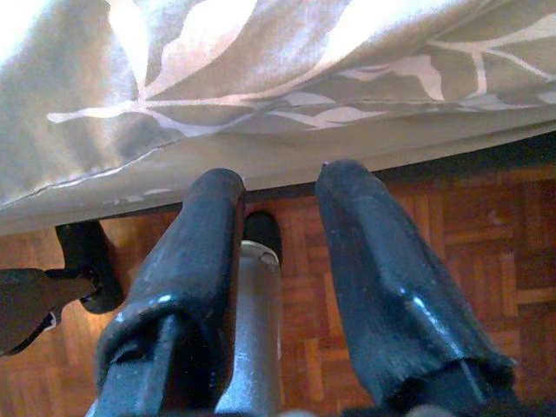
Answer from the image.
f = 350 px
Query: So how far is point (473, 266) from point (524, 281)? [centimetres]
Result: Measured in 3D, the distance from point (473, 266) to point (524, 281) is 11.3 cm.
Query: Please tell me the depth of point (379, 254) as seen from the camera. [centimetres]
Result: The image puts point (379, 254) at a depth of 6.1 cm.
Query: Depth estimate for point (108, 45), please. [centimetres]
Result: The scene depth at point (108, 45) is 11.0 cm.
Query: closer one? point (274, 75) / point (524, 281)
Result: Looking at point (274, 75) and point (524, 281), what sits nearer the lens is point (274, 75).
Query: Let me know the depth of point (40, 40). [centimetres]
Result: Point (40, 40) is at a depth of 10.8 cm.
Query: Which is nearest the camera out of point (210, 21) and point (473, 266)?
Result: Between point (210, 21) and point (473, 266), the one more in the foreground is point (210, 21).
